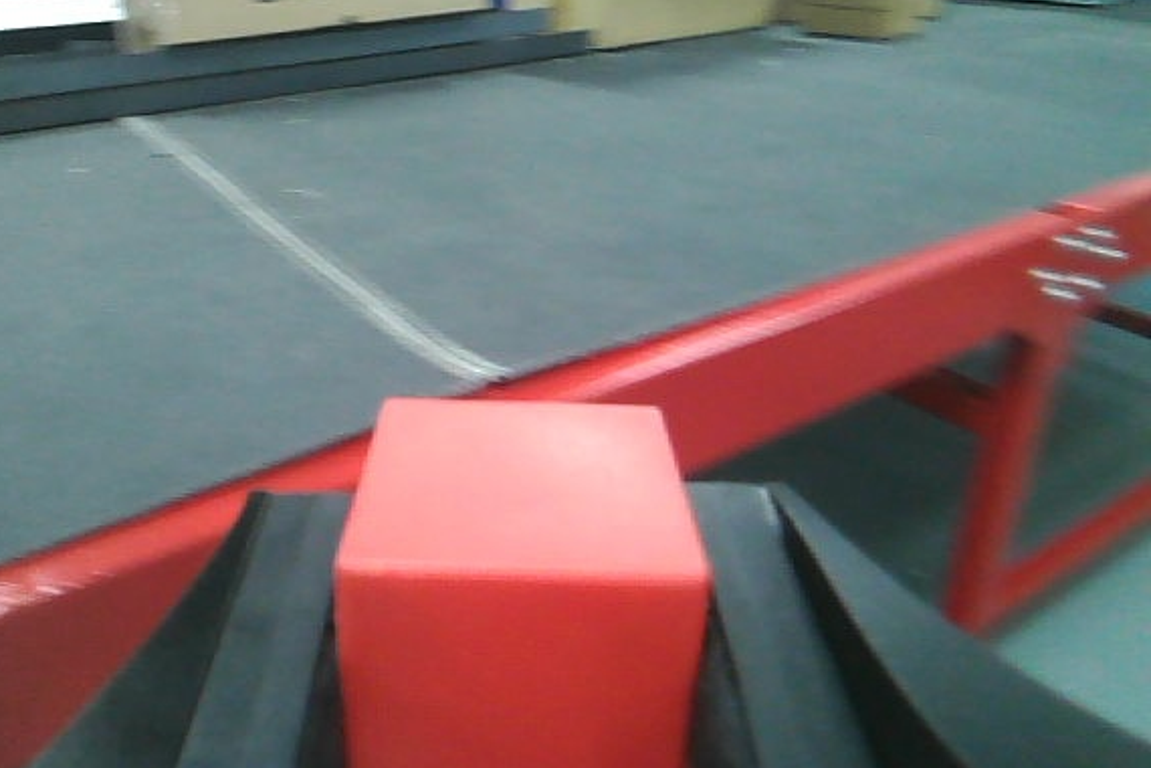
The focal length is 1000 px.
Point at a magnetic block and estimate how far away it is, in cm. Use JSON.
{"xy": [521, 570], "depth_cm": 8.7}
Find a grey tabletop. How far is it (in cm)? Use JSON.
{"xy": [101, 318], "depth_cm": 76.9}
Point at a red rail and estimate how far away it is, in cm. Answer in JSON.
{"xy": [830, 334], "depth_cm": 77.7}
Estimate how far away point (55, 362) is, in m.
0.704
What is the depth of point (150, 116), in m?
1.361
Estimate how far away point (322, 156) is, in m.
1.173
